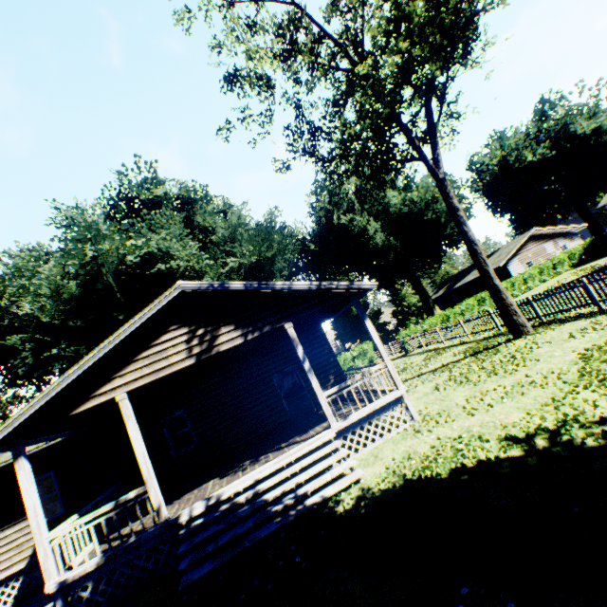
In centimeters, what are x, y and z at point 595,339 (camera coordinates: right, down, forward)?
(899, 110, 936)

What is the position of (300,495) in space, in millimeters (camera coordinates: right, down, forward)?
(-79, 4568, 7219)

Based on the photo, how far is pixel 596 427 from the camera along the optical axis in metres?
5.26

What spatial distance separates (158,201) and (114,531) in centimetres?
2801

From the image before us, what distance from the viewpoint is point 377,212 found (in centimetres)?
3944

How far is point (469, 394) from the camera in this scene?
384 inches

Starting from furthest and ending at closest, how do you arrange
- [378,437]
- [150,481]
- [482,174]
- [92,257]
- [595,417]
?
[482,174] → [92,257] → [378,437] → [150,481] → [595,417]

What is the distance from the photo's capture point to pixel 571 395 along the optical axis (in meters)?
6.70

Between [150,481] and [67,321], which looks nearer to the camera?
[150,481]

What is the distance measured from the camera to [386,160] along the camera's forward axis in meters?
15.5

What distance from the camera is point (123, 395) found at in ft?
26.8

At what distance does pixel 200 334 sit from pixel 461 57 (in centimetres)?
1897

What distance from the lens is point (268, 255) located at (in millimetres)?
27094

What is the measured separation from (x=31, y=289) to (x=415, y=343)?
1195 inches

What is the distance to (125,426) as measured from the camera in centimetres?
1231

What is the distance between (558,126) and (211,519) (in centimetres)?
5672

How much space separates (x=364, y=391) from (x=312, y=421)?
2.55 m

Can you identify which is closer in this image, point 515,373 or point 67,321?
point 515,373

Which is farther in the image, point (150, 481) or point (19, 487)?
point (19, 487)

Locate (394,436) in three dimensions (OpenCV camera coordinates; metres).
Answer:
(2.74, 4.04, 9.20)

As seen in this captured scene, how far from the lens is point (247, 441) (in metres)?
13.0

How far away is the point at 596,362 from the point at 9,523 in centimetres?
1924

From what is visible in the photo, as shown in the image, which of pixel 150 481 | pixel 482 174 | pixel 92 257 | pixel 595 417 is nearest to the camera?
pixel 595 417
